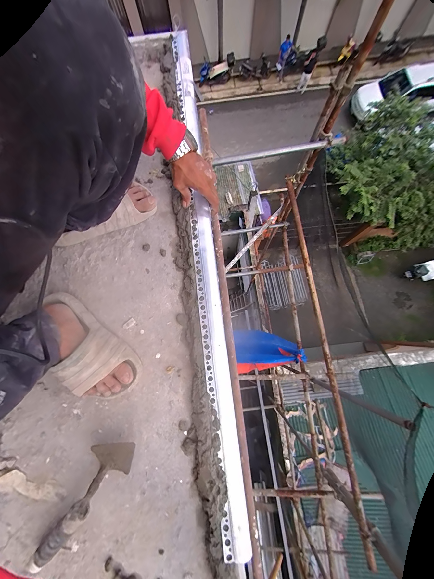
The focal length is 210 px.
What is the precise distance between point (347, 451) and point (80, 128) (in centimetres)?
212.7

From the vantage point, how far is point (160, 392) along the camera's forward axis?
1.360ft

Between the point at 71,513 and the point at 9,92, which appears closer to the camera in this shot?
the point at 9,92

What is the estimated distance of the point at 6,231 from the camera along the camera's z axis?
238mm

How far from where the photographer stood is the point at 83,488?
0.375m

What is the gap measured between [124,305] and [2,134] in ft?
1.093

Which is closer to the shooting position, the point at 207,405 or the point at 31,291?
the point at 207,405

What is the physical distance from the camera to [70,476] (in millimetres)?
381

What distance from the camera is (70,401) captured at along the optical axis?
1.338ft

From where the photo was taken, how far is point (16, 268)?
0.300 meters

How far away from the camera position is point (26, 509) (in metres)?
0.370

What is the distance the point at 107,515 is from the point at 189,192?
641 millimetres

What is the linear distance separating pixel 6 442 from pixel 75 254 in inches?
15.17

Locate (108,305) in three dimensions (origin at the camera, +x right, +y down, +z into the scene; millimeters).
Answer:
(-237, 34, 453)

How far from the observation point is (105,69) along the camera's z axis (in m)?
0.144

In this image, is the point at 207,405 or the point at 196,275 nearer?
the point at 207,405

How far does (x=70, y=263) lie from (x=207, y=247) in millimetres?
310

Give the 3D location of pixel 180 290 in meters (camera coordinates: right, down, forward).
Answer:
(-0.081, 0.002, 0.457)

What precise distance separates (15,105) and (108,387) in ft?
1.322

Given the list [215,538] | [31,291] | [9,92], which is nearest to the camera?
[9,92]

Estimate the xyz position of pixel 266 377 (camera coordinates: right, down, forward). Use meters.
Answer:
(0.508, 0.907, 2.146)

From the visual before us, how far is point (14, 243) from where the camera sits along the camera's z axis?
25.8 cm

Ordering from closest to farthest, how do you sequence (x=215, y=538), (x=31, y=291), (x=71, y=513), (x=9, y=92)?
1. (x=9, y=92)
2. (x=71, y=513)
3. (x=215, y=538)
4. (x=31, y=291)
